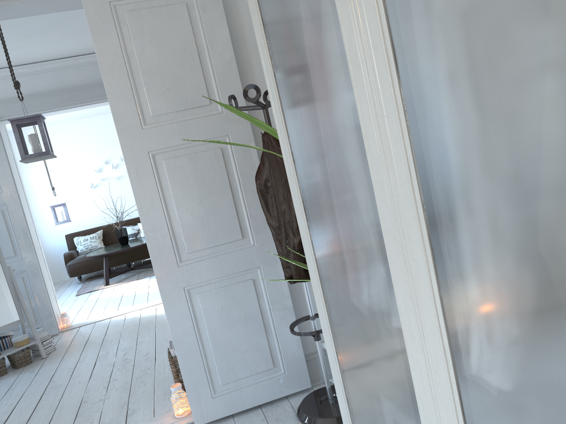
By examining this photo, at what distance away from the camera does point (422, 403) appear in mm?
673

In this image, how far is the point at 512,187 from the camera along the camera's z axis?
2.58 meters

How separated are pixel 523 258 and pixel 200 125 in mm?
1783

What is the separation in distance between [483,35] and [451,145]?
0.59 m

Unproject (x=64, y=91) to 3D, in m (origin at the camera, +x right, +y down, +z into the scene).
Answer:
(-2.29, -1.36, 5.14)

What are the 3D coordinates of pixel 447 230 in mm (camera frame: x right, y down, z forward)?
(935, 54, 2778)

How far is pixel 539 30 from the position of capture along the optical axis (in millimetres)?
2449

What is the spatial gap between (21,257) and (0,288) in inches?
26.8

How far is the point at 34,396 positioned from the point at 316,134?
2.84m

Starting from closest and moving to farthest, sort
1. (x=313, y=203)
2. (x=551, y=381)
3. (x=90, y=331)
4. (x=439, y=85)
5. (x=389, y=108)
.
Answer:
(x=389, y=108) < (x=551, y=381) < (x=439, y=85) < (x=313, y=203) < (x=90, y=331)

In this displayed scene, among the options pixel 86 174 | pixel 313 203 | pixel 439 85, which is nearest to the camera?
pixel 439 85

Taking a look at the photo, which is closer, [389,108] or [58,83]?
[389,108]

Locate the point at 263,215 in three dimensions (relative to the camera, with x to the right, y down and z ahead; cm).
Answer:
(-11, -3, 262)

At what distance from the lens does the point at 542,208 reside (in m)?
2.47

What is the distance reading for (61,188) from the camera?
893 centimetres

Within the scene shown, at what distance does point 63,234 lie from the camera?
8.99m

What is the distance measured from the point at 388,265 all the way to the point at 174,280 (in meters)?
1.47

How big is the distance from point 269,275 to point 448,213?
3.56 feet

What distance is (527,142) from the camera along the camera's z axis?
8.34ft

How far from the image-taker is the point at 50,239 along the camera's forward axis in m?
8.93

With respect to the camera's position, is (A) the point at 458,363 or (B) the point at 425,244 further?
(A) the point at 458,363

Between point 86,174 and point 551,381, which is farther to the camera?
point 86,174

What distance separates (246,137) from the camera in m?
2.57
